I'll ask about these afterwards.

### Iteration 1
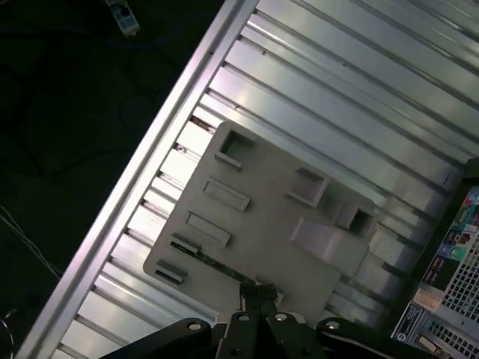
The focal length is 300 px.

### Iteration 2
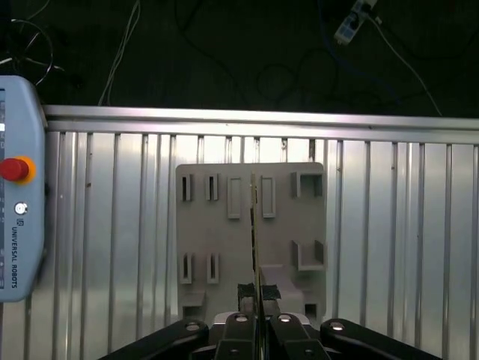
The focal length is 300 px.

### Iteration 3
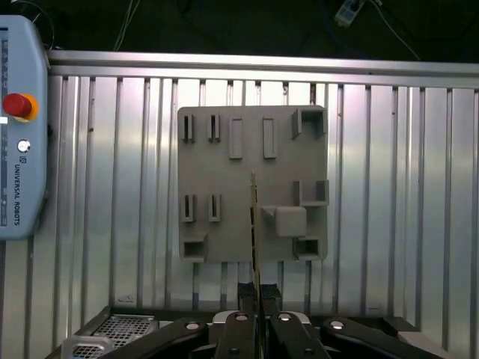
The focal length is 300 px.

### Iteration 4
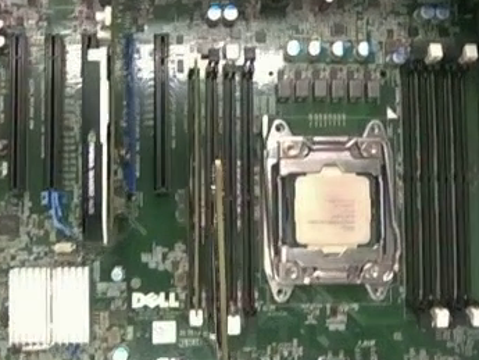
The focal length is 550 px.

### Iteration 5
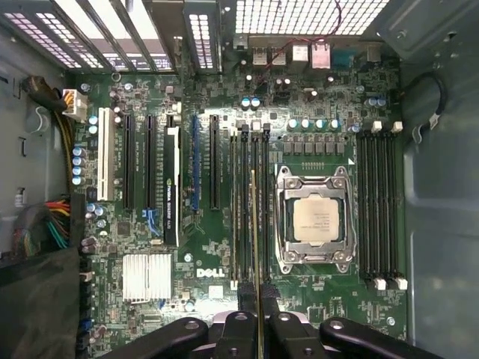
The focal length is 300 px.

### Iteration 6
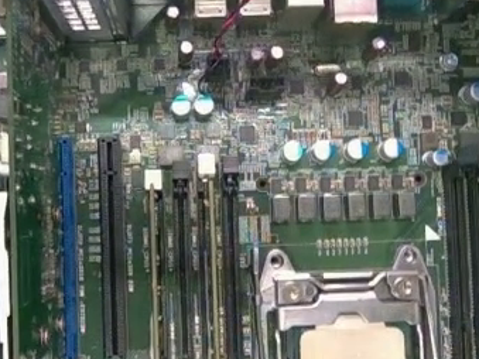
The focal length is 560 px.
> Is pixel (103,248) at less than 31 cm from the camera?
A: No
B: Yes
B
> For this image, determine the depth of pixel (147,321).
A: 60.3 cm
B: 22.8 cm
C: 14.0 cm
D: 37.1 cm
B
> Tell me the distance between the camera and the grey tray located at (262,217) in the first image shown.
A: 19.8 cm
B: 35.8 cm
B
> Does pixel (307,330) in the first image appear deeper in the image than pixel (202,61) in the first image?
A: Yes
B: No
B
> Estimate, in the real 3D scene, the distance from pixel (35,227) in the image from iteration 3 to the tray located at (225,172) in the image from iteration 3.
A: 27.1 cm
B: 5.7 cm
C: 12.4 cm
A
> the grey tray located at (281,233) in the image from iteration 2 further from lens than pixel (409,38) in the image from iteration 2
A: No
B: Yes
A
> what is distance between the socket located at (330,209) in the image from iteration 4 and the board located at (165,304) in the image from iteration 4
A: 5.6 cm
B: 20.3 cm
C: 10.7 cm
C
